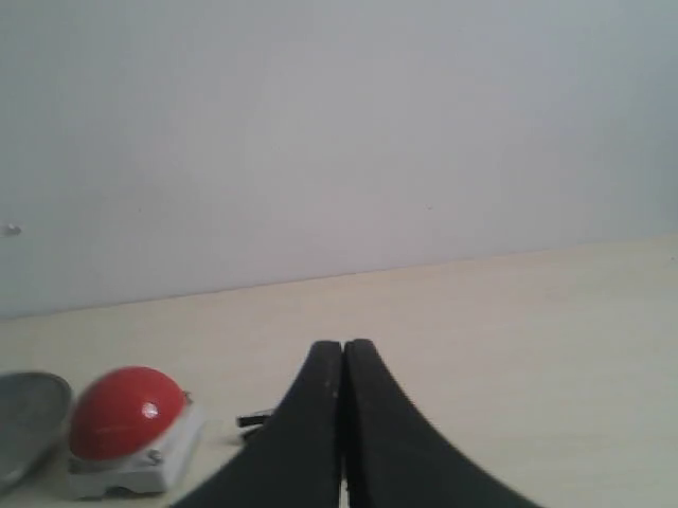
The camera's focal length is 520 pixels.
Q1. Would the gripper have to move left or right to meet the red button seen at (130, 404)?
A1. Left

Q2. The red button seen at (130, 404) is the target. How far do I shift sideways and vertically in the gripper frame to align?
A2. 15.7 cm to the left, then 18.9 cm down

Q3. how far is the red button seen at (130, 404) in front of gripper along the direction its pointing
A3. 23.3 cm

